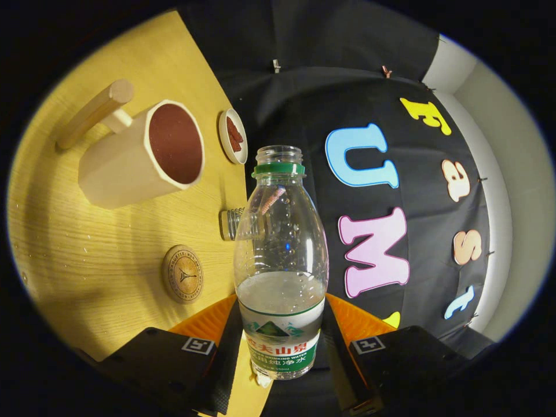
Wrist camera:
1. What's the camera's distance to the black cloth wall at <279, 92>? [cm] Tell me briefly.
About 77.6 cm.
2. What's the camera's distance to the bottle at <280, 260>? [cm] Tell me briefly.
About 9.7 cm.
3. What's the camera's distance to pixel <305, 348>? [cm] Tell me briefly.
About 9.4 cm.
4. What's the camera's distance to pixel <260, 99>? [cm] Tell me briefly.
About 78.3 cm.
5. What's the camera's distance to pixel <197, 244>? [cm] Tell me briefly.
About 31.0 cm.
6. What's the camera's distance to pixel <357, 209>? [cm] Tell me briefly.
About 64.3 cm.
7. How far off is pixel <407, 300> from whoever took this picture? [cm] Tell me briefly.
56.8 cm or so.
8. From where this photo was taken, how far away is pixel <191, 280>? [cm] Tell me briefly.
24.5 cm, roughly.
